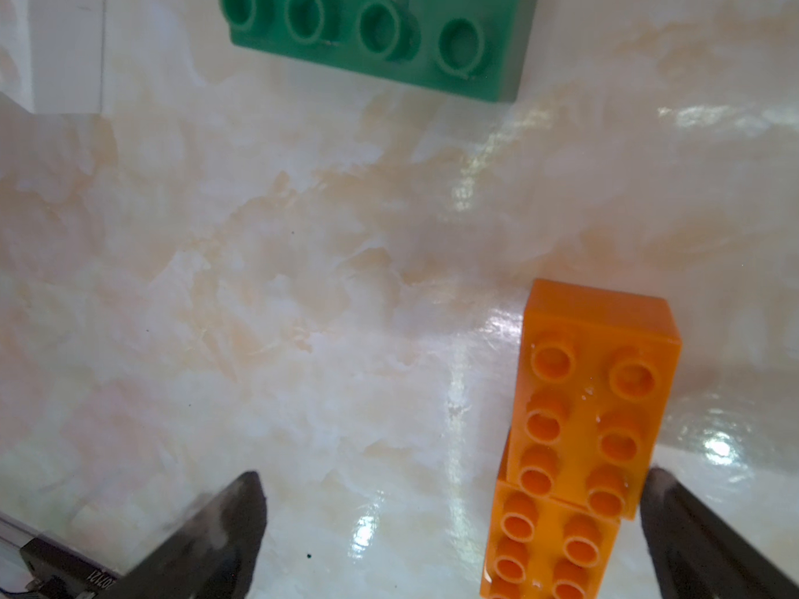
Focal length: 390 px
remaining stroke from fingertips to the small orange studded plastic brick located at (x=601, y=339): 0.5 centimeters
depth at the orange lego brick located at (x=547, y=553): 10.6 centimeters
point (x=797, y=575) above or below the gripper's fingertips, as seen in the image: below
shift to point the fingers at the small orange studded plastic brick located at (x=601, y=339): right: 3.2 centimeters, up: 4.1 centimeters
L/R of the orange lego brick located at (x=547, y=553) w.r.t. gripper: right
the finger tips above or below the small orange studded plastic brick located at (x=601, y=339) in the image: below
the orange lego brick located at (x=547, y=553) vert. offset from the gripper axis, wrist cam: down: 2.3 centimeters
